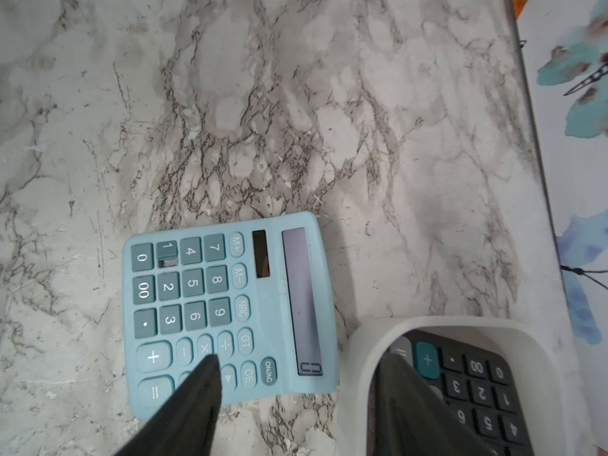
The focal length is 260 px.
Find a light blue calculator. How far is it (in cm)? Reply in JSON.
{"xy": [226, 290], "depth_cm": 17.9}
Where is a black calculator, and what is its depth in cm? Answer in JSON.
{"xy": [467, 374], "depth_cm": 17.8}
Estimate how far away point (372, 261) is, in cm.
23.4
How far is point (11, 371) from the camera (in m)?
0.167
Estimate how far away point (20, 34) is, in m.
0.198
